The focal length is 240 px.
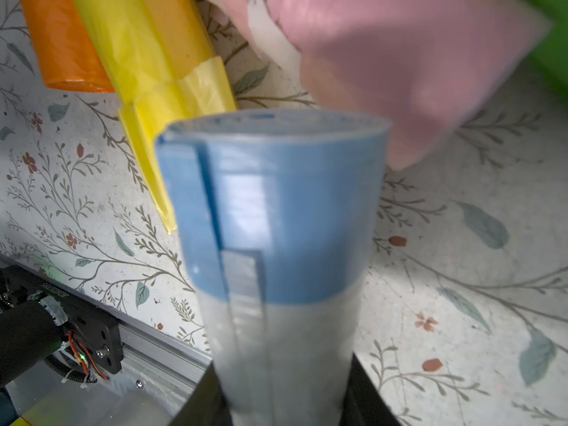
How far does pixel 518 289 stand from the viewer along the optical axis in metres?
0.11

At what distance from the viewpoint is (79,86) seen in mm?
138

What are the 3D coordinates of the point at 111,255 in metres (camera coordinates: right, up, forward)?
(-0.157, -0.036, 0.222)

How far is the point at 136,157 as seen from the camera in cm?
10.7

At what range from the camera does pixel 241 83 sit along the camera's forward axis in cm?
12.8

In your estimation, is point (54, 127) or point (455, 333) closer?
point (455, 333)

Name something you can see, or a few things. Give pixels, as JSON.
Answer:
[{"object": "white roll", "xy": [275, 258]}]

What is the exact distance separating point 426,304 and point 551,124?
0.09 meters

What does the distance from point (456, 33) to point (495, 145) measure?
0.06 meters

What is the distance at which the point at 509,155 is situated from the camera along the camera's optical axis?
0.09 meters

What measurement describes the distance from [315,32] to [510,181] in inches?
3.80

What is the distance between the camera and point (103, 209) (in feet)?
0.68

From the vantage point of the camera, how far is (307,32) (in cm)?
7.0

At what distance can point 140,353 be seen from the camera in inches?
10.11

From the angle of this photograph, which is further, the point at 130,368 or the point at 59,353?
the point at 59,353

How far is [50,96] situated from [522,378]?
1.158ft

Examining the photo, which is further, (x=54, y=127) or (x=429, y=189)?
(x=54, y=127)

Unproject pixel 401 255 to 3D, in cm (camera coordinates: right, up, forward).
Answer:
(6.1, -2.0, 12.3)
